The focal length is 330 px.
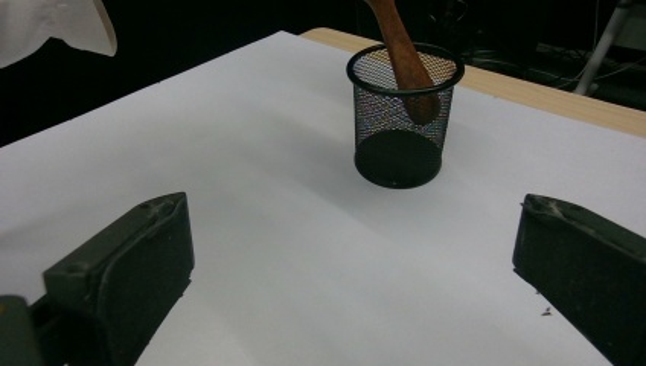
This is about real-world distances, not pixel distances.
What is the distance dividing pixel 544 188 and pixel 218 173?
300 mm

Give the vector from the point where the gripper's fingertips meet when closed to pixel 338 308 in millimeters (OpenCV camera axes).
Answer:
(3, 76, 109)

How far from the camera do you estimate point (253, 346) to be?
208mm

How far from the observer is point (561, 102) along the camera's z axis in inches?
15.77

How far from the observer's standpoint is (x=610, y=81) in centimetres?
156.9

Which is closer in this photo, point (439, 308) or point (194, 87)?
point (439, 308)

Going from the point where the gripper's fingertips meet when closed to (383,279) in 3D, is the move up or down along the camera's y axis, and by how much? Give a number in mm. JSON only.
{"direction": "down", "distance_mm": 60}

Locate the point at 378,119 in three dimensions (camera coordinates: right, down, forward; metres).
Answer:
(0.044, -0.049, 0.254)

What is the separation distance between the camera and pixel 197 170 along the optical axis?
0.341m

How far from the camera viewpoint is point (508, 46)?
159.0 cm

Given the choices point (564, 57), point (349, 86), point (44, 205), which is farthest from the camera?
point (564, 57)

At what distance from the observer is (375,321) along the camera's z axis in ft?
0.699

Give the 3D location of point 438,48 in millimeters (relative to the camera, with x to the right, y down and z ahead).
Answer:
(96, -112, 273)

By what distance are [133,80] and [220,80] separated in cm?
44.5

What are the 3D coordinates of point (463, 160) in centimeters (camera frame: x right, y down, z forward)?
(13.6, -2.2, 31.5)

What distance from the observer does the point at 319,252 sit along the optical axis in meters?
0.255

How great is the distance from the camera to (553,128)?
337mm

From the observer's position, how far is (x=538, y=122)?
34.7cm

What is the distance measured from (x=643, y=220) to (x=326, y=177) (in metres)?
0.250

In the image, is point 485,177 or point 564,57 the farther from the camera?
point 564,57

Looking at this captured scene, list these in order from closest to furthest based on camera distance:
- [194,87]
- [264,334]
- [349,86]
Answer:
[264,334]
[349,86]
[194,87]

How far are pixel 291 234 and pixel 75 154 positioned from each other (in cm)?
29.4

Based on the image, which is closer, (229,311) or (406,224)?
(229,311)

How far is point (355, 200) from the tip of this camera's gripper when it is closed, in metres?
0.180

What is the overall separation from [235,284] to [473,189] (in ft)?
0.694

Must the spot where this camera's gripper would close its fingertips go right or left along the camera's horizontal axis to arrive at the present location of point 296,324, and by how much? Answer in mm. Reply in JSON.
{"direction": "left", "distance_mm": 26}

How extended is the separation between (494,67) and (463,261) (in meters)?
1.726
